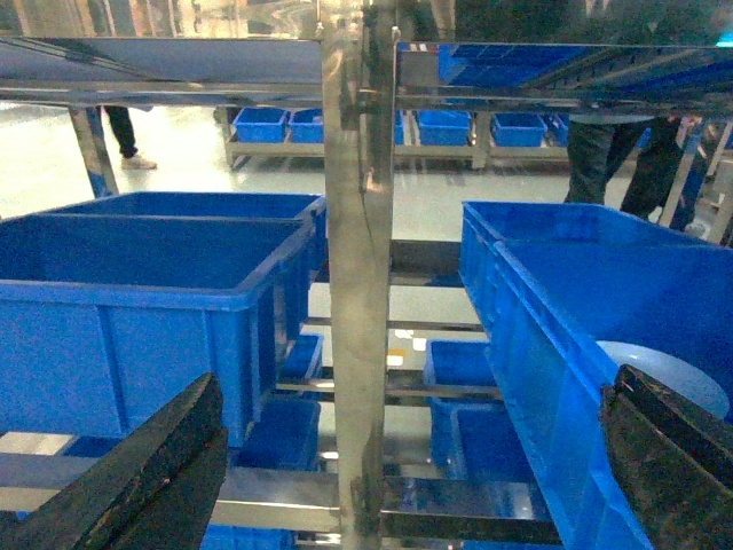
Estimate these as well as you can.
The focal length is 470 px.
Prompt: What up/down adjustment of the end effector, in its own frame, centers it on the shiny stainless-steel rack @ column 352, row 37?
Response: 2.4 inches up

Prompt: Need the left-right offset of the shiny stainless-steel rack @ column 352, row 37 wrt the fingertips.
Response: 0.8 inches to the left

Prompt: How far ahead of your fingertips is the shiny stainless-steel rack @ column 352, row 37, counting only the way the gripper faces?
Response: 7.5 inches

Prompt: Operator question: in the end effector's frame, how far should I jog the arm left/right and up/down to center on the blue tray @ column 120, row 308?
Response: 9.5 inches to the left, 6.4 inches down

